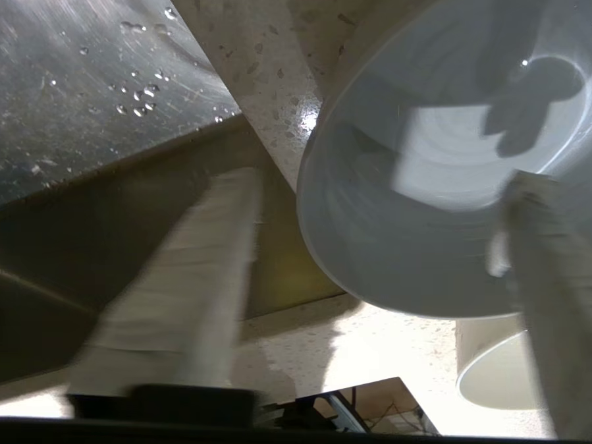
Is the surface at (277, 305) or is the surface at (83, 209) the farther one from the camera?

My answer is the surface at (83, 209).

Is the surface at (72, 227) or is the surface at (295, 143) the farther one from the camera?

My answer is the surface at (72, 227).

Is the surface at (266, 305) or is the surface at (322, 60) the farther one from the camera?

My answer is the surface at (266, 305).

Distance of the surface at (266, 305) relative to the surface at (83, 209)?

It's about 30 centimetres.

